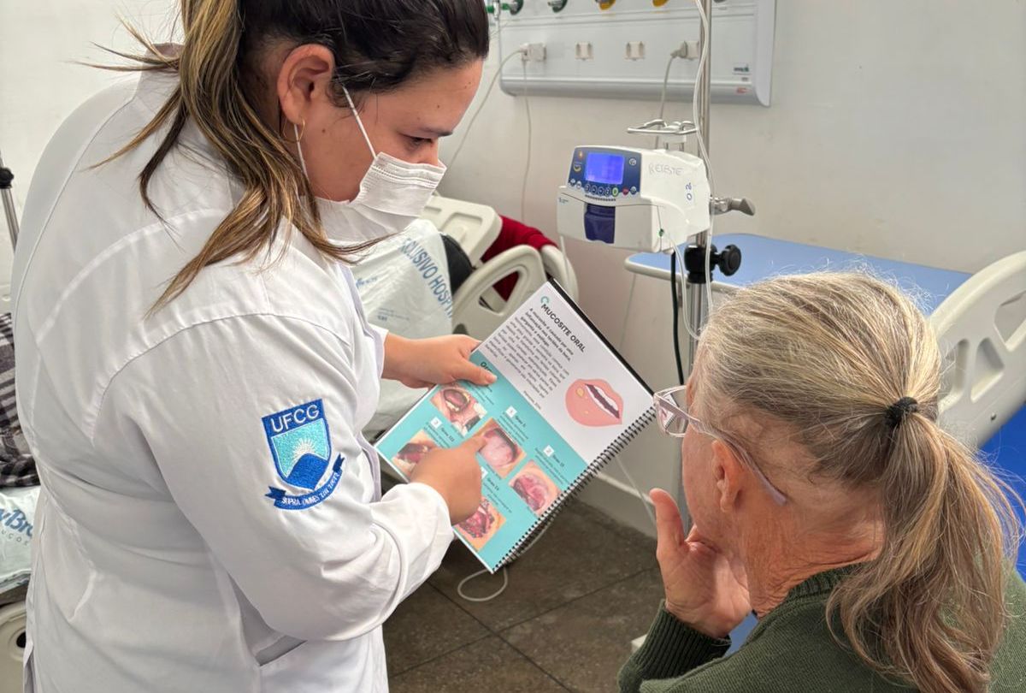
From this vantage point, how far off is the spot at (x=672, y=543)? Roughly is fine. It's 150 centimetres away.
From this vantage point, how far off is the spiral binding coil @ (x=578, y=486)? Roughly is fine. It's 182 centimetres away.
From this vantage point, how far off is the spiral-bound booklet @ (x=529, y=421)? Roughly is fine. It's 180 centimetres away.
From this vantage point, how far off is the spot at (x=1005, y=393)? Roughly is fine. It's 201 centimetres away.
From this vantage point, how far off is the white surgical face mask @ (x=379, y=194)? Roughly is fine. It's 137 centimetres away.
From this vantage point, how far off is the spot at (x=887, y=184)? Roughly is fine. It's 222 centimetres away.
